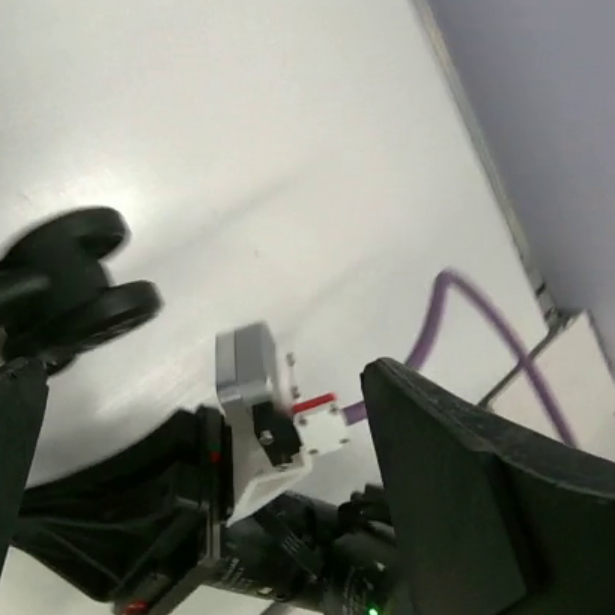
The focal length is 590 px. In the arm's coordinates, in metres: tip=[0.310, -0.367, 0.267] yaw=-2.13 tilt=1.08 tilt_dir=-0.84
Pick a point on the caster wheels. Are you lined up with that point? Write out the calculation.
Caster wheels: pixel (78, 257)
Spot straight below the gripper: (26, 371)
Gap right in the image ~ -0.020 m, after correcting for the viewing angle (in raw pixels, the point is right of the landing spot)
Gap up in the image ~ 0.034 m
Image right, in the arm's axes = (cos(yaw), sin(yaw)) = (cos(-2.13), sin(-2.13)) = (-0.531, -0.848)
Image up, in the arm's axes = (-sin(yaw), cos(yaw)) = (0.848, -0.531)
Move = gap right * image right + gap up * image up = -0.020 * (-0.531, -0.848) + 0.034 * (0.848, -0.531) = (0.039, -0.001) m
Target = tip + move = (0.310, -0.367) + (0.039, -0.001) = (0.349, -0.368) m
Distance to move = sqrt(0.039**2 + (-0.001)**2) = 0.039 m
Lined up (within 0.02 m)? 0.039 >= 0.02, so no
